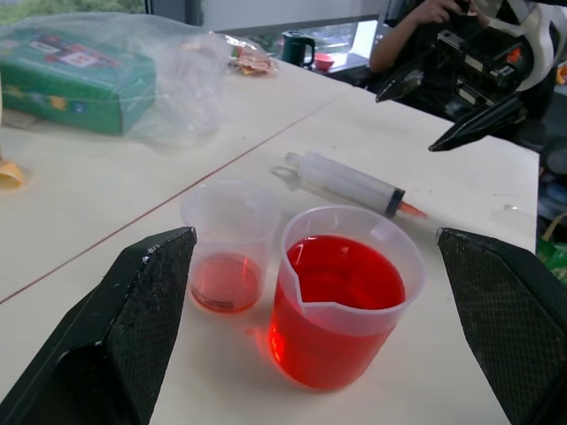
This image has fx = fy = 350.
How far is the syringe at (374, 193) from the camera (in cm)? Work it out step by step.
Actual size ≈ 19.4 cm
Edges: (285, 156), (426, 216)
Apparent size = √((426 − 285)² + (216 − 156)²) = 153 px
Distance from the camera = focal length × actual size / apparent size = 350 × 19.4 / 153 = 44.4 cm
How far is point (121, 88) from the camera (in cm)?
42.0
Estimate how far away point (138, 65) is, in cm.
47.4
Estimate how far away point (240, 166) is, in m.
0.443
